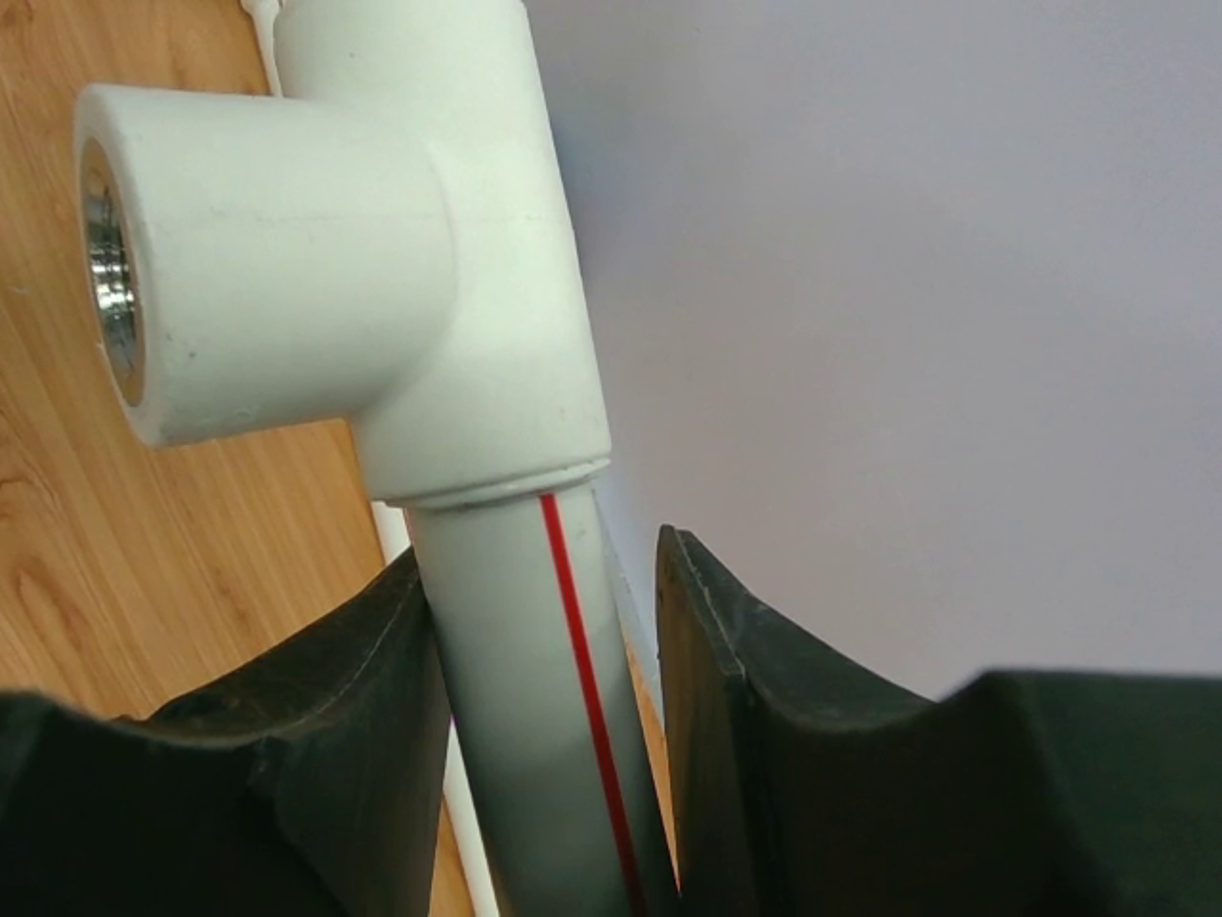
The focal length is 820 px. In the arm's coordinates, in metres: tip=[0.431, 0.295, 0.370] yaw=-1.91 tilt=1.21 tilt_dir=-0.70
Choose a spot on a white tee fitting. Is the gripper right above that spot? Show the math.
White tee fitting: at (325, 228)
Where the gripper would land: (72, 594)
Error right in the picture ≈ -0.060 m (measured parallel to the ground, though from here the point appears right of the landing spot)
Error up in the picture ≈ 0.029 m
Picture right, in the arm's axes = (cos(yaw), sin(yaw)) = (cos(-1.91), sin(-1.91)) = (-0.333, -0.943)
Picture up, in the arm's axes = (-sin(yaw), cos(yaw)) = (0.943, -0.333)
Move = error right × picture right + error up × picture up = -0.060 × (-0.333, -0.943) + 0.029 × (0.943, -0.333) = (0.047, 0.047) m
Target = tip + move = (0.431, 0.295) + (0.047, 0.047) = (0.478, 0.342) m
Length of the move = √(0.047² + 0.047²) = 0.066 m
Lined up (within 0.02 m)? 0.066 ≥ 0.02, so no
